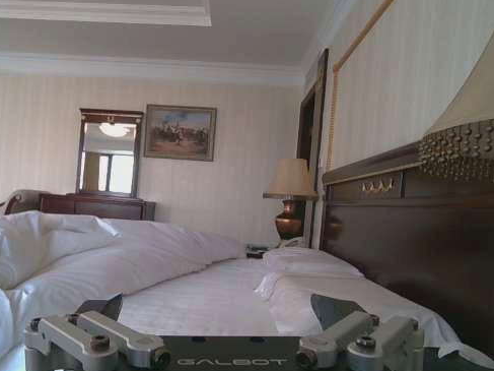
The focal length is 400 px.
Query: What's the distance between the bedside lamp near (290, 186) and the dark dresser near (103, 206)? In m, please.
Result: The distance separating the bedside lamp near (290, 186) and the dark dresser near (103, 206) is roughly 2.0 m.
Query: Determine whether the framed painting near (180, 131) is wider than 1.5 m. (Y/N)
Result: N
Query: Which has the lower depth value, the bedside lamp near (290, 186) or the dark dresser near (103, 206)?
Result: Of the two, the bedside lamp near (290, 186) and the dark dresser near (103, 206), the one nearest the camera is the bedside lamp.
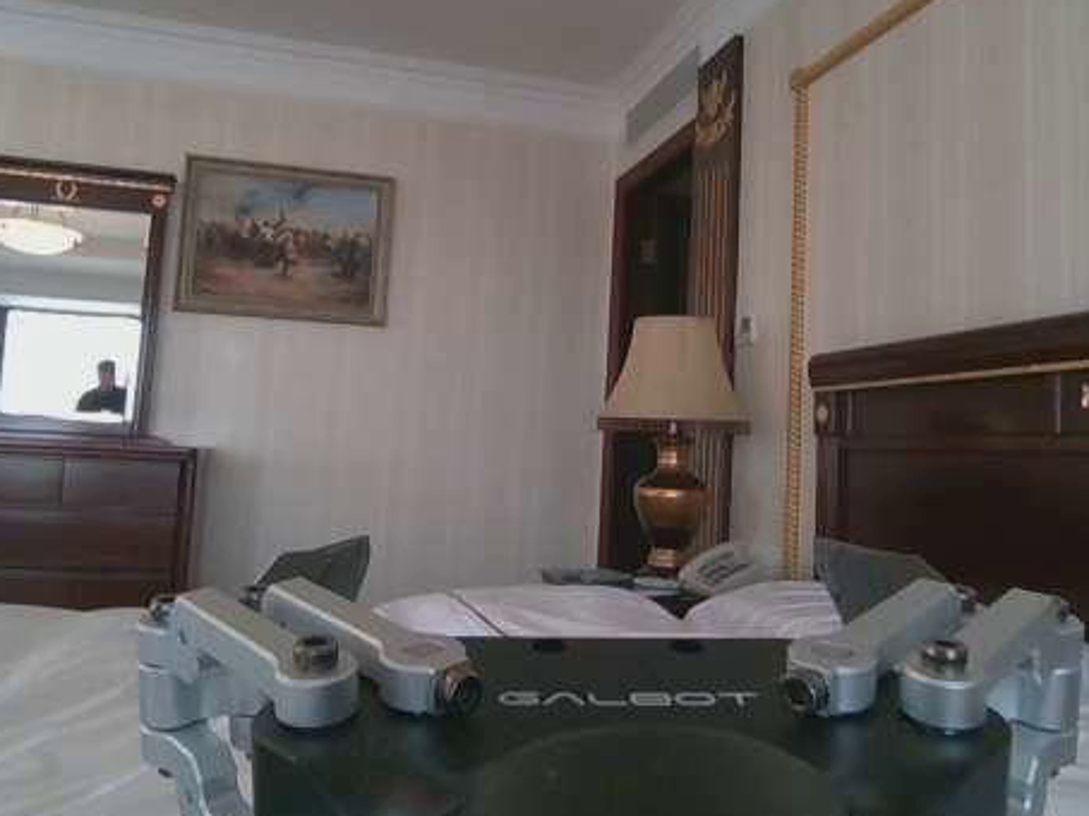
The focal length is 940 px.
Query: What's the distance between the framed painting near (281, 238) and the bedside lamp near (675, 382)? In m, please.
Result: The distance separating the framed painting near (281, 238) and the bedside lamp near (675, 382) is roughly 1.8 m.
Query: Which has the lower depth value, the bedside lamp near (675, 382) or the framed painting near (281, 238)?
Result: Of the two, the bedside lamp near (675, 382) and the framed painting near (281, 238), the one nearest the camera is the bedside lamp.
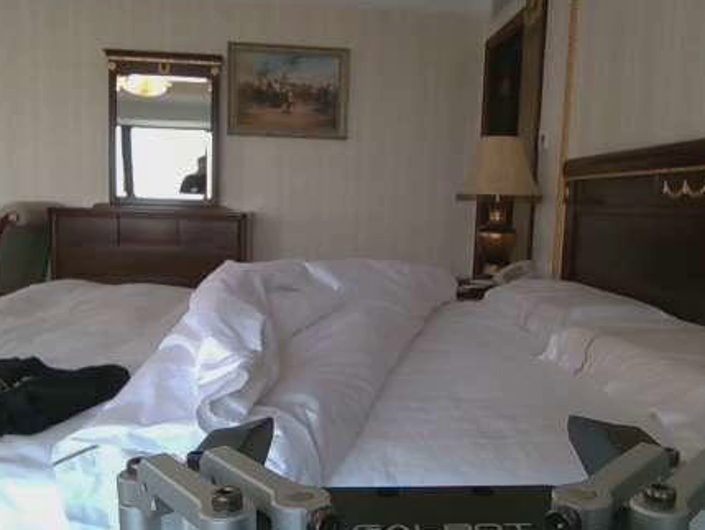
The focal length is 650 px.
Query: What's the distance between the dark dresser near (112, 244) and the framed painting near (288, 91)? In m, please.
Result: The distance separating the dark dresser near (112, 244) and the framed painting near (288, 91) is roughly 1.5 m.
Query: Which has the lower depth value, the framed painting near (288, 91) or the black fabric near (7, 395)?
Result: Of the two, the framed painting near (288, 91) and the black fabric near (7, 395), the one nearest the camera is the black fabric.
